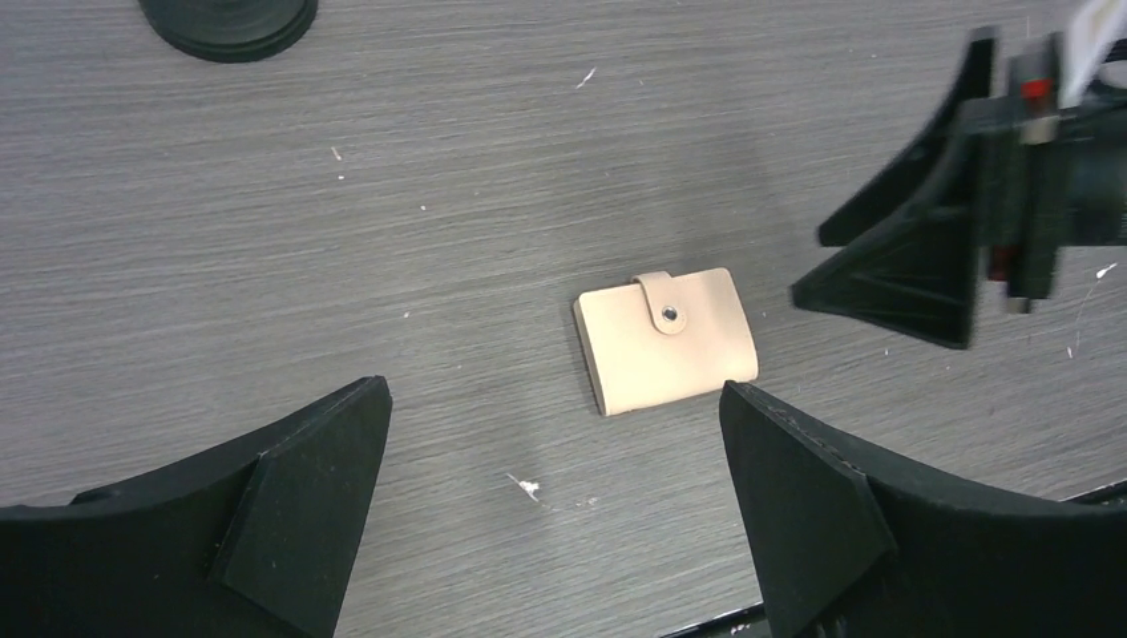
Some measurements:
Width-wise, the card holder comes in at 4.2 in.
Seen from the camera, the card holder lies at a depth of 13.9 in.
